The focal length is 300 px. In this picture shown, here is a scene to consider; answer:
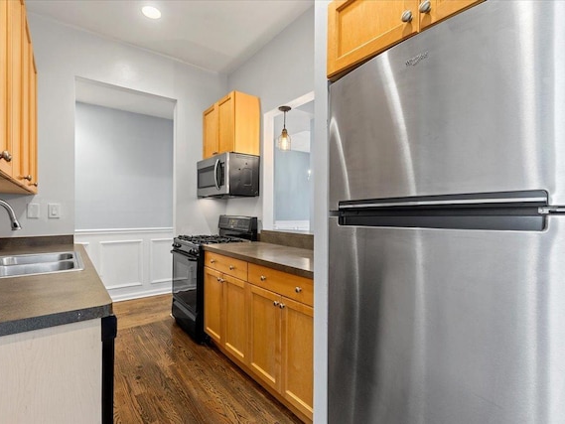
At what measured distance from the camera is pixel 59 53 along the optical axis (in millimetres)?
2568

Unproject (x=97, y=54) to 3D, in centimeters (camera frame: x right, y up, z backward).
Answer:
(-173, 148, -276)

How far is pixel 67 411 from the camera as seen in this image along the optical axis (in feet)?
2.71

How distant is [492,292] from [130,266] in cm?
407

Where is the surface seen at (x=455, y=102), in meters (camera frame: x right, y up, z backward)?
(0.48, 0.30, -0.86)

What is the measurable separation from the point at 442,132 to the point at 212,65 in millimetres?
3104

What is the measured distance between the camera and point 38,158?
8.07ft

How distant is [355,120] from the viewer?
3.79 ft

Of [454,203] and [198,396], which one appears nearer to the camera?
[454,203]

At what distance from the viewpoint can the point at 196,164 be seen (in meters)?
3.42

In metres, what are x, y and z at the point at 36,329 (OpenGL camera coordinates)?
(-0.66, -0.31, -0.78)

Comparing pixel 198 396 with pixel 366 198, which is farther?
pixel 198 396

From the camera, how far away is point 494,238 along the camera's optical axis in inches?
30.9

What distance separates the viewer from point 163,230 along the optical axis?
425cm

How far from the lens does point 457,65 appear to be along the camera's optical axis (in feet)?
2.81

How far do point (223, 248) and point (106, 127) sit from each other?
9.82 feet

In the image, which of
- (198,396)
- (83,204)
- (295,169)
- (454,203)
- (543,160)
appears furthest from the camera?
(295,169)

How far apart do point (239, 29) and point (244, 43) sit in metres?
0.23

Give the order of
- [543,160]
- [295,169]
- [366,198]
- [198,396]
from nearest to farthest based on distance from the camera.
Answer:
[543,160], [366,198], [198,396], [295,169]

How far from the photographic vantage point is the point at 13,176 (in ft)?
4.29

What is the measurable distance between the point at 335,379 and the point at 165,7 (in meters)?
2.84

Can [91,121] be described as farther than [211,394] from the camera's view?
Yes

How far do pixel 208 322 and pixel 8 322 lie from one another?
190 centimetres
